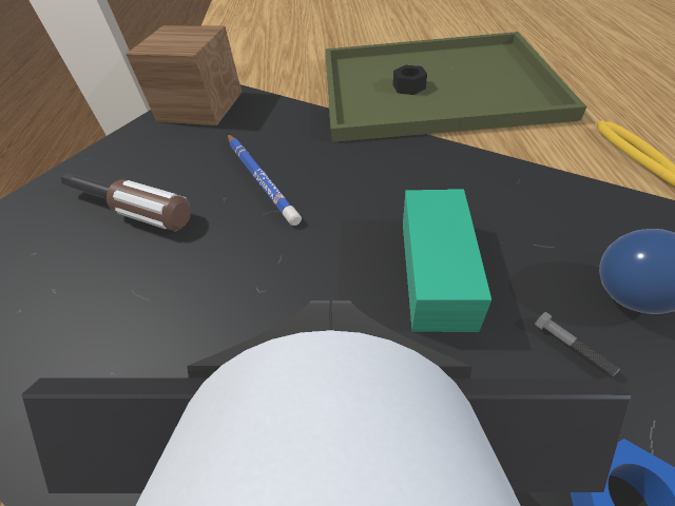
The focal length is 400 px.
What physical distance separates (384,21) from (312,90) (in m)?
0.18

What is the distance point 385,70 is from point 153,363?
32.3 centimetres

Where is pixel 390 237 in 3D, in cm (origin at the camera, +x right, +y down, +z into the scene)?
(3.2, -0.9, 23.9)

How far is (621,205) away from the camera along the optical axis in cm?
24.4

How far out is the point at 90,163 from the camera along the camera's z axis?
12.28 inches

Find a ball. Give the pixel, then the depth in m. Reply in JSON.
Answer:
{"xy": [641, 271], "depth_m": 0.173}

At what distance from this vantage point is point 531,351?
7.30 inches

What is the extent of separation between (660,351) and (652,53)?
0.34 meters

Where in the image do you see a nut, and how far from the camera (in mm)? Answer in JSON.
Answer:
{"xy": [637, 474], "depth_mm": 142}

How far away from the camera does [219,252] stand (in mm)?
240

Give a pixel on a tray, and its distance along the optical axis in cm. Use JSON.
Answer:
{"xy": [447, 90], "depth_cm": 34.5}

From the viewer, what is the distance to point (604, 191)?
0.25 meters

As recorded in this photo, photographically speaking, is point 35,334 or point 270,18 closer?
point 35,334

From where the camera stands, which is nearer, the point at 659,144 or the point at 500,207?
the point at 500,207

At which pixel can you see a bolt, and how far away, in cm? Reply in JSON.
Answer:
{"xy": [574, 343], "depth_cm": 18.1}

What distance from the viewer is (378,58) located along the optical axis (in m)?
0.40

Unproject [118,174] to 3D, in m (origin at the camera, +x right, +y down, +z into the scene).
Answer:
(-0.165, -0.059, 0.300)

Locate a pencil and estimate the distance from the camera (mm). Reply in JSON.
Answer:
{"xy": [265, 182], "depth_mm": 269}

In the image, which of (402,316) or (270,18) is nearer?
(402,316)

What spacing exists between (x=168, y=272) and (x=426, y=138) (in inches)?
8.17

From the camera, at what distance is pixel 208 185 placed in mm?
284

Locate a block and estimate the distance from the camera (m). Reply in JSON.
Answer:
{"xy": [443, 263], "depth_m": 0.188}

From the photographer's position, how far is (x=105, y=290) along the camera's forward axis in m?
0.23
